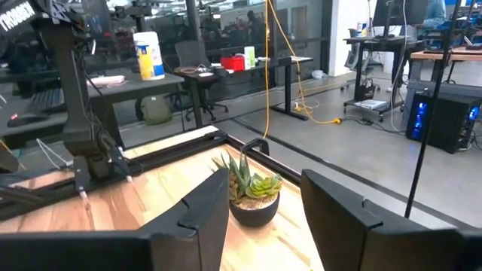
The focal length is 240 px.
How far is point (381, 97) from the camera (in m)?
3.43
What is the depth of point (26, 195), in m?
0.54
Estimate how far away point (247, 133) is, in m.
2.99
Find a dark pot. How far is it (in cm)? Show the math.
Position in the image: (253, 218)
Opposite edges: (233, 215), (277, 209)
Size in pixels = sqrt((277 - 233)^2 + (215 - 209)^2) = 44 px
True size ≈ 8.1 cm
Distance from the camera = focal length * true size / size in pixels = 240 * 8.1 / 44 = 44.2 cm
